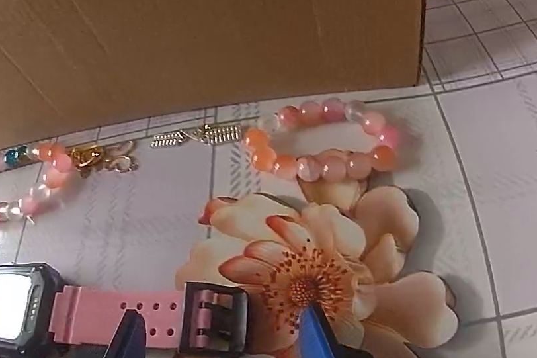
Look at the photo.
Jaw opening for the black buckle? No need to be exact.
About 2 cm.
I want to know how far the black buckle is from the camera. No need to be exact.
Looks like 13 cm.
